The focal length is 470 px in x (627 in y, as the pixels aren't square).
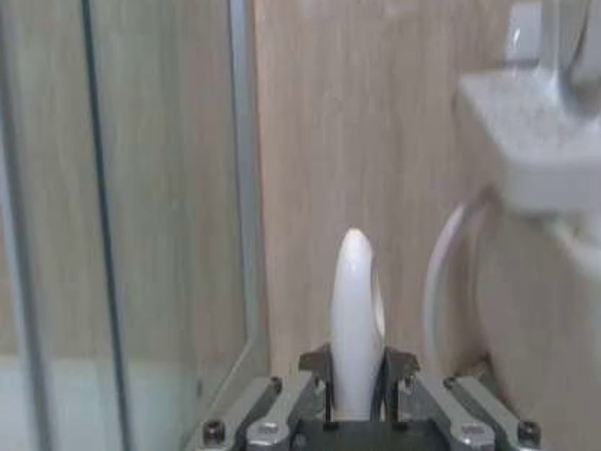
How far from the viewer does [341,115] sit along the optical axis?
2.449 ft

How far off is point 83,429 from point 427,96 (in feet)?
1.843

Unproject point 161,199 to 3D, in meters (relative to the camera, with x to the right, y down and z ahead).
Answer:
(-0.182, -0.026, 0.628)

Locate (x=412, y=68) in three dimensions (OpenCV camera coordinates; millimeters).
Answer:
(173, -183, 719)

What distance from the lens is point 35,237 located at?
1.287 ft

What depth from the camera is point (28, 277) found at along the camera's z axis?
0.386m

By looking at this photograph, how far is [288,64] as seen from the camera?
760 mm

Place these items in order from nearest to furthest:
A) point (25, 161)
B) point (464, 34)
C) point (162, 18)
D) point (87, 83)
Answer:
point (25, 161) < point (87, 83) < point (162, 18) < point (464, 34)

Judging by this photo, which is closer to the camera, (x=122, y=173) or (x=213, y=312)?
(x=122, y=173)

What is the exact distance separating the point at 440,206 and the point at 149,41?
1.478ft

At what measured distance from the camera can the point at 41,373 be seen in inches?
15.58

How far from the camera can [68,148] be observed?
427mm

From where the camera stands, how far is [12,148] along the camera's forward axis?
37.3cm

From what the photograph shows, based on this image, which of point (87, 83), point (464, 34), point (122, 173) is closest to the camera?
point (87, 83)

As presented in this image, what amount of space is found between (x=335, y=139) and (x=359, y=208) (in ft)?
0.298

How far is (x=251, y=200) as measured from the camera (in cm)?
78.1

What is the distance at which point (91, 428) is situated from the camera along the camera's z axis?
19.04 inches

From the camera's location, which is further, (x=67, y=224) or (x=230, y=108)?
(x=230, y=108)

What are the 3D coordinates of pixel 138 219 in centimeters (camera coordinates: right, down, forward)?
(-19.2, -0.5, 57.0)

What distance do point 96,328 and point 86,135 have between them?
0.146m

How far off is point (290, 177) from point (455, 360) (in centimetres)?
34.9

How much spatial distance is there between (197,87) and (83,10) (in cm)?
26.2

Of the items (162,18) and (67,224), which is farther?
(162,18)
